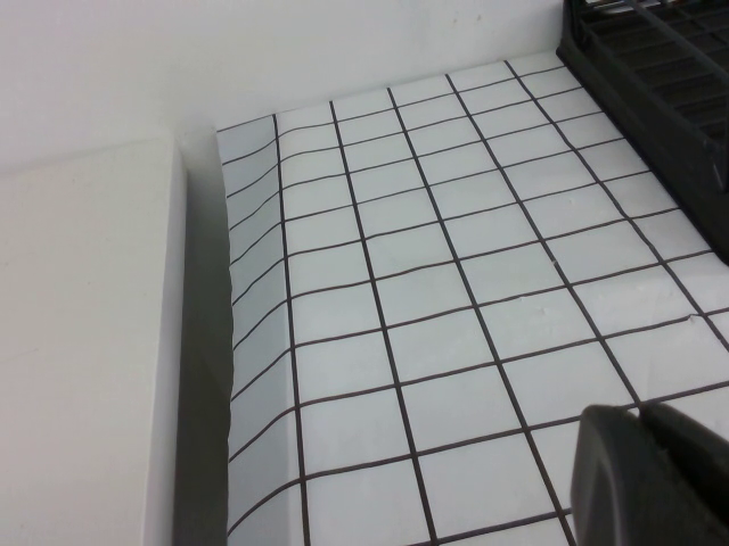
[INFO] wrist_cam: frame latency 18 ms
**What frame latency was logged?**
The logged frame latency was 18 ms.

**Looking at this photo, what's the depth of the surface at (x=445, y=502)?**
0.271 metres.

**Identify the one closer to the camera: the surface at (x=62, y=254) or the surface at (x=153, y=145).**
It's the surface at (x=62, y=254).

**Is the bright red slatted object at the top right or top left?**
The slatted object is at the top right, but it is black, not bright red.

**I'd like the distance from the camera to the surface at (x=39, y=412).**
That's 0.342 metres.

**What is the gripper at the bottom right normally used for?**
Grasping and holding objects

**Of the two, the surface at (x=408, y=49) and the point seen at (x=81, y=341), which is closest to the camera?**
The point seen at (x=81, y=341) is in front.

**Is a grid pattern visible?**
Yes, a grid is visible.

